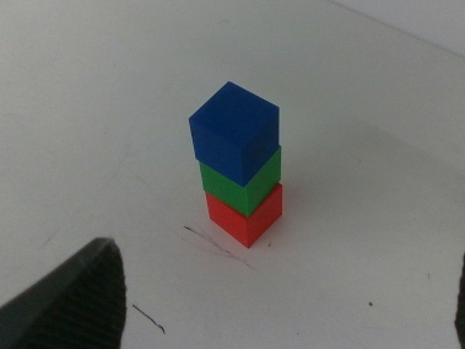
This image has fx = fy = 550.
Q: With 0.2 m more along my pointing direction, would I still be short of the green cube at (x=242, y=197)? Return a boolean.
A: true
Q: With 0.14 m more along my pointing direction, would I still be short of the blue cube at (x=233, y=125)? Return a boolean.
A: true
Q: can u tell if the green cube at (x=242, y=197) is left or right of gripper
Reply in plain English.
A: Left, I think.
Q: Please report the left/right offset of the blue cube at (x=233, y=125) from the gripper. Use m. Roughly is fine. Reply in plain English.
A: Maybe 0.03 m to the left.
